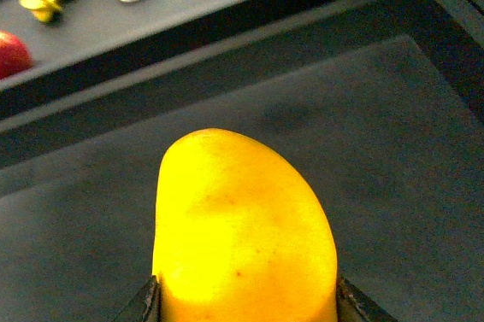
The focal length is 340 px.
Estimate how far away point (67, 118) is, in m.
0.505
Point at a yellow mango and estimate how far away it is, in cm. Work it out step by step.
Location: (245, 256)
Edge pixels: (153, 269), (336, 269)
Size in the image = 336 - 153 = 183 px
Physical size: about 5.1 cm
Depth = focal length * physical size / size in the image = 340 * 5.1 / 183 = 9.5 cm
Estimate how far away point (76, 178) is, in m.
0.511
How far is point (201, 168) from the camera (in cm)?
10.3
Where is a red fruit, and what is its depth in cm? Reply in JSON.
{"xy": [0, 53], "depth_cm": 64.5}
